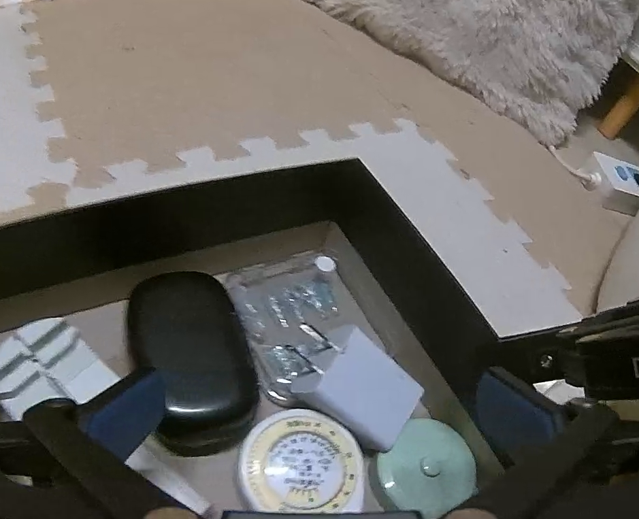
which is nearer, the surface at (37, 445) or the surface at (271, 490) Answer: the surface at (37, 445)
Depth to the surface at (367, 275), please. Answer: about 262 millimeters
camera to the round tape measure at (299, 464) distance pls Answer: about 193 millimeters
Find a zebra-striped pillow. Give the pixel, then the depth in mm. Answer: I can't find the zebra-striped pillow in this picture.
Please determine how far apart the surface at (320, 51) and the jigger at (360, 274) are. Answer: No jigger in view, so I can't say.
